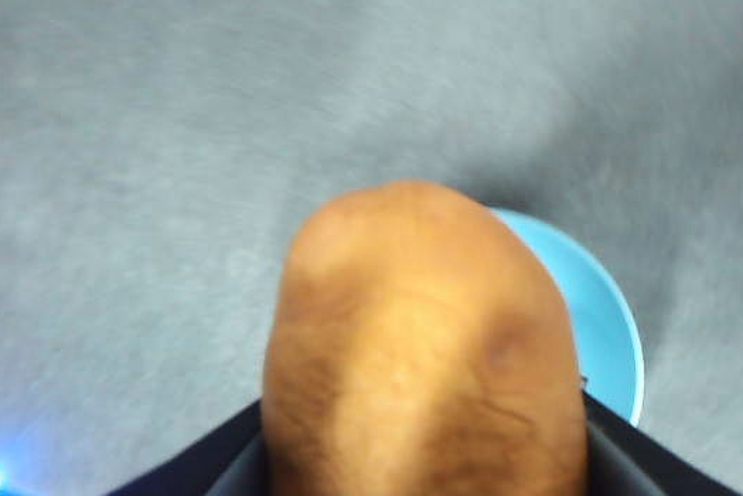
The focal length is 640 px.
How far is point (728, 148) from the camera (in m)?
0.28
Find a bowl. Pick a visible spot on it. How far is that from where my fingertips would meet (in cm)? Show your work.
Where the fingertips would meet: at (434, 401), depth: about 13.4 cm
Bowl: at (609, 325), depth: about 23.8 cm
Forward = object depth - fingertip depth = 23.8 - 13.4 = 10.4 cm
Right of the fingertips: about 6.5 cm
Down from the fingertips: about -0.8 cm
Distance = sqrt(forward^2 + right^2 + down^2) = sqrt(10.4^2 + 6.5^2 + (-0.8)^2) = 12.3 cm
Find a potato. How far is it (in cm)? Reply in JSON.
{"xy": [423, 407], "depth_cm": 8.7}
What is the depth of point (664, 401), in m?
0.28
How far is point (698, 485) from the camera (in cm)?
9.3
